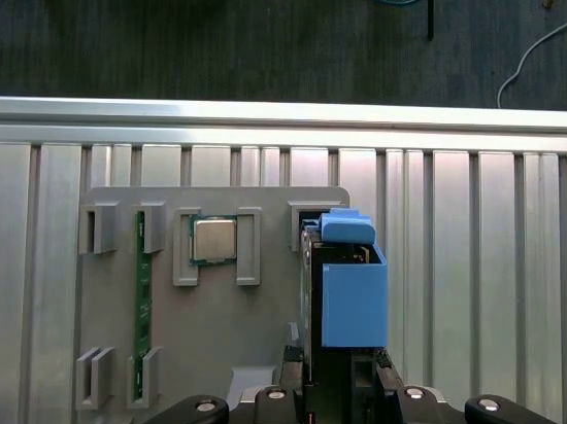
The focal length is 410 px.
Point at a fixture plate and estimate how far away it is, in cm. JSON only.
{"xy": [262, 337], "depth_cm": 31.5}
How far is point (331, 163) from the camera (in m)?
0.336
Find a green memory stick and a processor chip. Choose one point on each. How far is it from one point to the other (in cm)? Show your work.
Green memory stick: at (142, 306), depth ≈ 29.5 cm
Processor chip: at (214, 239), depth ≈ 30.6 cm
Difference across the image ≈ 6.9 cm
Depth difference = 30.6 - 29.5 = 1.1 cm
Total distance = √(difference across the image² + depth difference²) = √(6.9² + 1.1²) = 7.0 cm
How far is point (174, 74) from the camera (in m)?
1.133
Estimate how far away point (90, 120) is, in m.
0.324
